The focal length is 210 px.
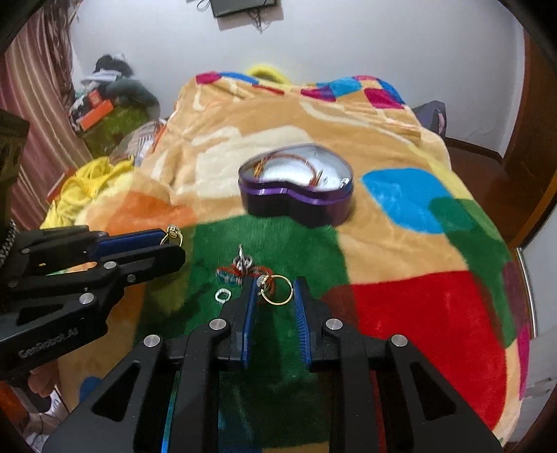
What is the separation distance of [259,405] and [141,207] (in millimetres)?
214

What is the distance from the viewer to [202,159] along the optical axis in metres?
0.280

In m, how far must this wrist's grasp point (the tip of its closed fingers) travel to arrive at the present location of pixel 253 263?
0.034

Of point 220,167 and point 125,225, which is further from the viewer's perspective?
point 220,167

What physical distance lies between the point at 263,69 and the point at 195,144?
1.182 m

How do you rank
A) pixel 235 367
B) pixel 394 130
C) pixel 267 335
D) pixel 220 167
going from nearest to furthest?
pixel 235 367 < pixel 267 335 < pixel 220 167 < pixel 394 130

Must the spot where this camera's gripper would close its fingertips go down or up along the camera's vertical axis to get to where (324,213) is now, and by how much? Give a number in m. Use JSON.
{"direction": "up", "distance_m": 0.049}

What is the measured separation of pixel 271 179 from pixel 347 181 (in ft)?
0.199

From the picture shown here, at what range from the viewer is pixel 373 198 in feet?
0.615

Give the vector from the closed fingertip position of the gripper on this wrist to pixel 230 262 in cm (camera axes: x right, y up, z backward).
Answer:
(-3.2, 1.2, -3.2)

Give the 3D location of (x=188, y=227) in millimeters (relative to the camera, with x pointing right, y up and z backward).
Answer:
(-79, 3, -194)

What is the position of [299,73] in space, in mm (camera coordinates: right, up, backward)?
(183, 1007, -1108)

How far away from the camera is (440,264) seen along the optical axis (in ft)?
0.400

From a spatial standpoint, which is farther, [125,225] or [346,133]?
[346,133]

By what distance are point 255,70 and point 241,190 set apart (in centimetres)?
136.2

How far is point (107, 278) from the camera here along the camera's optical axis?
0.250 feet

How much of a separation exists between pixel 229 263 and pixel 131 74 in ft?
6.370

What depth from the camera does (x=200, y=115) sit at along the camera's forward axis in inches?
19.78

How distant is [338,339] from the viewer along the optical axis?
70mm

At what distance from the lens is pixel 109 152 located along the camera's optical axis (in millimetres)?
1268

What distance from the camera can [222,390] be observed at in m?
0.095

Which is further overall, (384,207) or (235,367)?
(384,207)

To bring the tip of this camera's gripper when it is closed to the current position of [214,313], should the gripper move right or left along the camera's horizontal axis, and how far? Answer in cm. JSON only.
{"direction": "left", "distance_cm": 3.9}

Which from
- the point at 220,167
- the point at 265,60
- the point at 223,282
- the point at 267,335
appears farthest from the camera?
the point at 265,60

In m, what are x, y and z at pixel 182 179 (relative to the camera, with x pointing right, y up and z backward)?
(-0.115, 0.066, -0.258)

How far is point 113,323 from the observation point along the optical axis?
118 mm

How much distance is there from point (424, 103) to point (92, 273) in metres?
1.732
